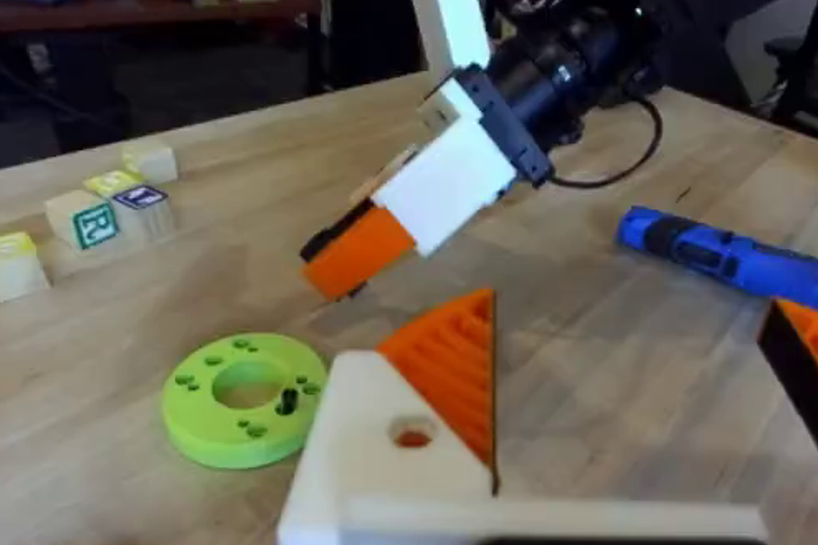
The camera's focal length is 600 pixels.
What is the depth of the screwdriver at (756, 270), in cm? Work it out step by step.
True span ≈ 4.3 cm
Opposite edges: (750, 293), (765, 244)
Apparent span = sqrt((765 - 750)^2 + (293 - 244)^2) = 51 px
Depth = focal length * true span / apparent span = 600 * 4.3 / 51 = 50.6 cm
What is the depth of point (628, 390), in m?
0.41
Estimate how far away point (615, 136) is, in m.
0.77
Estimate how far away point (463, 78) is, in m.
0.28
